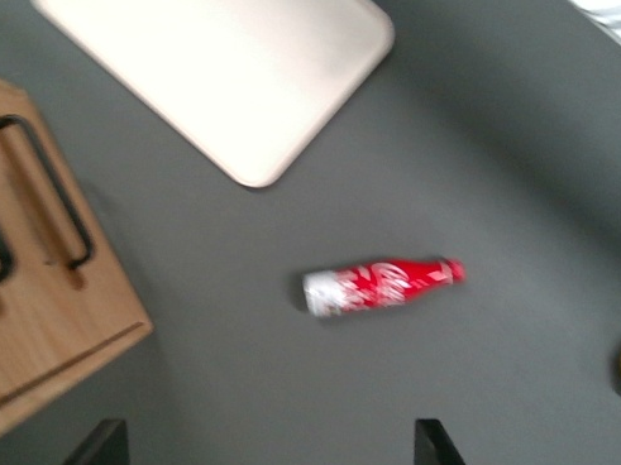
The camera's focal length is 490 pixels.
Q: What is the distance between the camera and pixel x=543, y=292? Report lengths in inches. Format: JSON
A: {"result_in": 24.2}
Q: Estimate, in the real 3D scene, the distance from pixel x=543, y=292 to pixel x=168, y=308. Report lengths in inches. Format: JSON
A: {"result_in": 18.6}
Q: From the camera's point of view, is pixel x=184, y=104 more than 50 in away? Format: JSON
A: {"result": false}
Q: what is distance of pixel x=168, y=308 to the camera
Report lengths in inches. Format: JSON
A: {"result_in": 24.0}
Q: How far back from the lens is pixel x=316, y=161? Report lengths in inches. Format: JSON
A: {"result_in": 23.9}
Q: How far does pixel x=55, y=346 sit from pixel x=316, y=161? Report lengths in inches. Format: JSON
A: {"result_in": 14.1}
